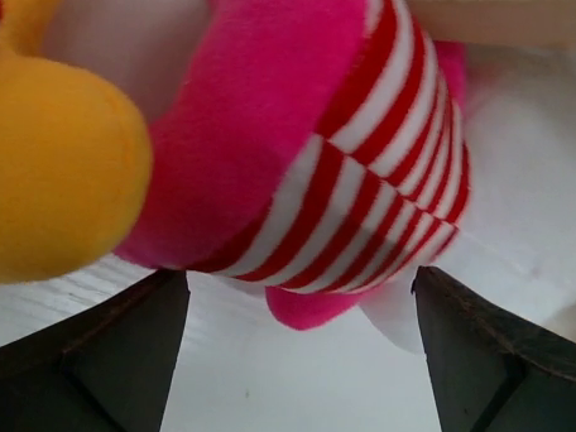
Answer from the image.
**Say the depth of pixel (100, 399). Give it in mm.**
Approx. 94 millimeters.

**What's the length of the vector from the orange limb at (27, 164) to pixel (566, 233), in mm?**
Approx. 157 millimeters.

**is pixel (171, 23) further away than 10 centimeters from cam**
Yes.

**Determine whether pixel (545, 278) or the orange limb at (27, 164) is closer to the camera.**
The orange limb at (27, 164).

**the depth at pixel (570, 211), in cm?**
Approx. 16.0 centimeters.

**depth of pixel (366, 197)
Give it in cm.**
Approx. 11.9 centimeters.

